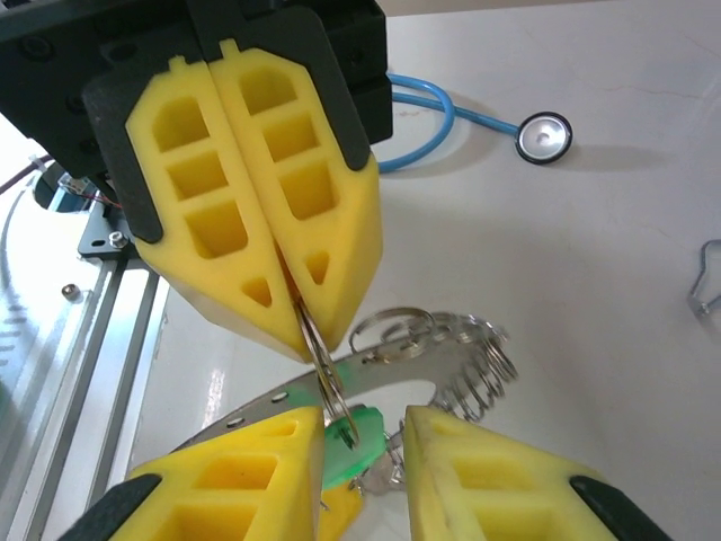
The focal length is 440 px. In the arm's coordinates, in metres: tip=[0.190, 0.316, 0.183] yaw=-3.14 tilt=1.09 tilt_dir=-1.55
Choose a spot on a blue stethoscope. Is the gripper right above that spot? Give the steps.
Blue stethoscope: at (544, 135)
Going straight down, the gripper lands at: (371, 521)
Offset right in the picture ≈ 0.148 m
Offset up in the picture ≈ 0.287 m
Picture right, in the arm's axes = (cos(yaw), sin(yaw)) = (cos(-3.14), sin(-3.14)) = (-1.000, -0.002)
Picture up, in the arm's axes = (-sin(yaw), cos(yaw)) = (0.002, -1.000)
Move = offset right × picture right + offset up × picture up = 0.148 × (-1.000, -0.002) + 0.287 × (0.002, -1.000) = (-0.147, -0.287) m
Goal = tip + move = (0.190, 0.316) + (-0.147, -0.287) = (0.043, 0.029) m
Length of the move = √((-0.147)² + (-0.287)²) = 0.322 m
Lined up (within 0.02 m)? 0.322 ≥ 0.02, so no
